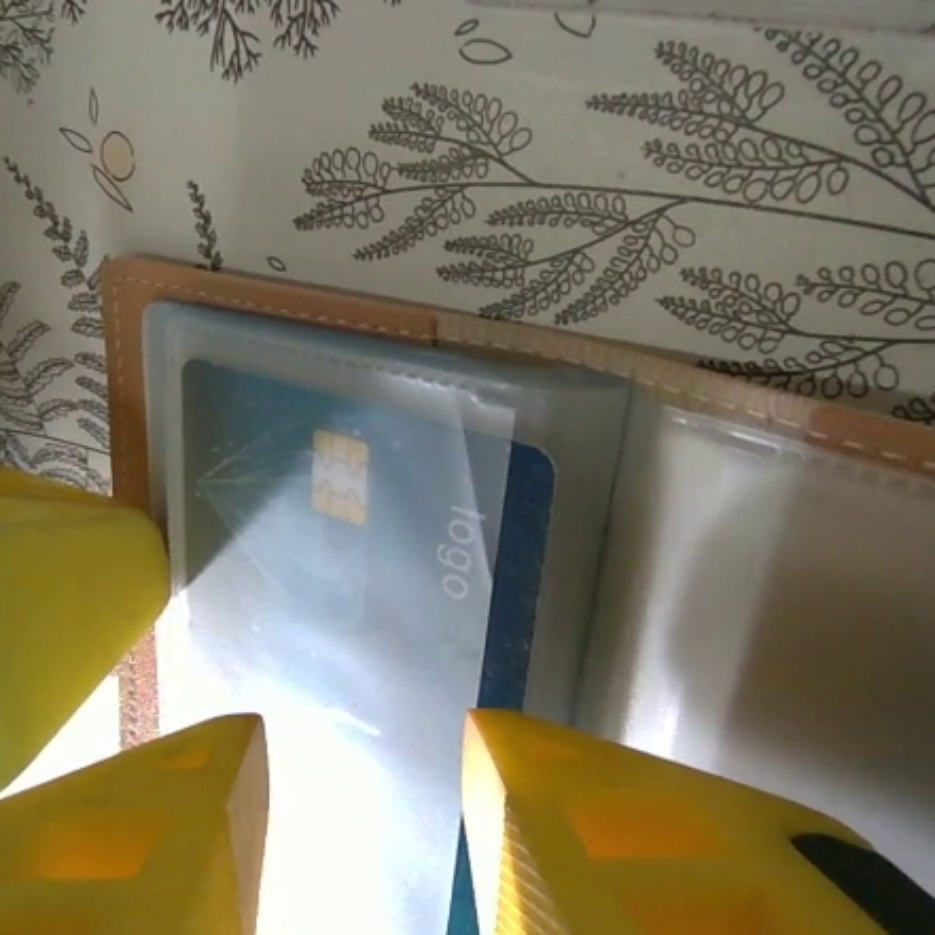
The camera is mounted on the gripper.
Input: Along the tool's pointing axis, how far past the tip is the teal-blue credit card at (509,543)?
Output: 8 mm
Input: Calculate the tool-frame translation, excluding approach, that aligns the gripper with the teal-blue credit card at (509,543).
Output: right 16 mm, up 23 mm
